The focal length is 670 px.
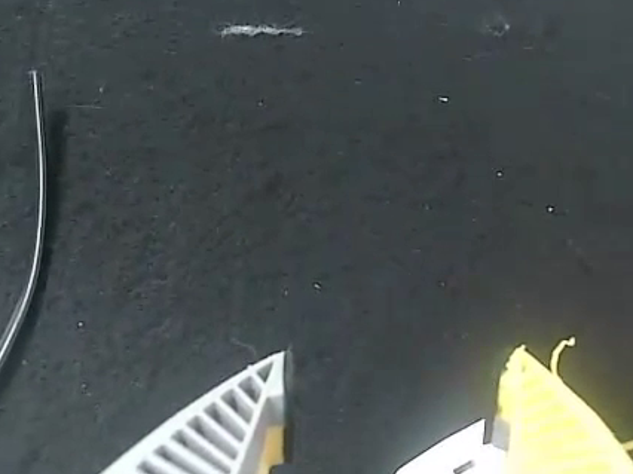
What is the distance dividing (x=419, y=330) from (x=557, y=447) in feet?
0.404

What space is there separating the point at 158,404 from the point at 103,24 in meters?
0.164

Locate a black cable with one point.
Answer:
(42, 216)

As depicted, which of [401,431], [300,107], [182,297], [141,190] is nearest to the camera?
[401,431]

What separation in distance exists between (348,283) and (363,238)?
1.9 centimetres

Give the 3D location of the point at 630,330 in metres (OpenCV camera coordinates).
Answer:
(0.103, 0.031, 0.217)

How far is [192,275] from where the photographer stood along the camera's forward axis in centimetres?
21.9

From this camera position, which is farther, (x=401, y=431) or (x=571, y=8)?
(x=571, y=8)

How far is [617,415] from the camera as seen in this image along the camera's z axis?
0.655ft

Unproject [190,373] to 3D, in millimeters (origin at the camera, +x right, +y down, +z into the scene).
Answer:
(-37, 40, 201)

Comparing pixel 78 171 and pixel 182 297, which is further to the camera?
pixel 78 171

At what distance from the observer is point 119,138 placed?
249 mm

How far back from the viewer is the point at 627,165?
0.843ft

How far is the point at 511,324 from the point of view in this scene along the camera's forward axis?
0.216 meters

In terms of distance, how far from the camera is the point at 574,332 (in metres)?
0.216

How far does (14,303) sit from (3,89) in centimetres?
9.1

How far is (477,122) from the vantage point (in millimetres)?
266

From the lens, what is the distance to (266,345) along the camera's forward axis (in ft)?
0.680
